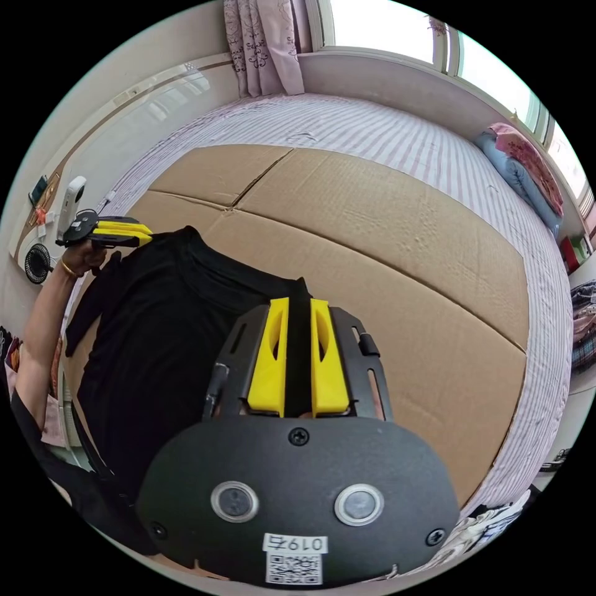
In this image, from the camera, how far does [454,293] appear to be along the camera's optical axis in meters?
0.221

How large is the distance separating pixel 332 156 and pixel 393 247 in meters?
0.311

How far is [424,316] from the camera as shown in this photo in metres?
0.218

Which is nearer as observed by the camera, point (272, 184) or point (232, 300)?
point (232, 300)

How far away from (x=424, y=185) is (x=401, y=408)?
472 mm

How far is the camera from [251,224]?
0.996 ft

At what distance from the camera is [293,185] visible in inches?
12.92

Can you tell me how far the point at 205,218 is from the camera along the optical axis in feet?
1.074

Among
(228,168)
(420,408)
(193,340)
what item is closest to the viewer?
(420,408)

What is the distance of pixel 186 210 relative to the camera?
350 millimetres

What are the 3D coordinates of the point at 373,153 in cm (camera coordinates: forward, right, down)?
(38.5, 22.5, -44.7)

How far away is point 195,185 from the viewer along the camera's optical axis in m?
0.382

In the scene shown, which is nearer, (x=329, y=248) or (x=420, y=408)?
(x=420, y=408)

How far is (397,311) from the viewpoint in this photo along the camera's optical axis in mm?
226

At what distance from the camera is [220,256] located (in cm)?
28.4

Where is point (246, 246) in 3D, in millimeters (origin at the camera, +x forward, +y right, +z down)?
(287, -91, -97)

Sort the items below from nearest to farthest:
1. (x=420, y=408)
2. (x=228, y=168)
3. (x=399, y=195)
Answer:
(x=420, y=408) < (x=399, y=195) < (x=228, y=168)

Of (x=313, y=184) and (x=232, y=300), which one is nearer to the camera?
(x=232, y=300)

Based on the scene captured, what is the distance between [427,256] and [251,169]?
1.494 ft

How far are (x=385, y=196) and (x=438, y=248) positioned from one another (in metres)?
0.148

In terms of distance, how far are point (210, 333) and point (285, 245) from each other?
182mm

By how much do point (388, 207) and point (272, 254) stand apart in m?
0.243

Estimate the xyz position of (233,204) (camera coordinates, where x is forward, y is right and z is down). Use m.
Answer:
(0.330, -0.143, -0.212)
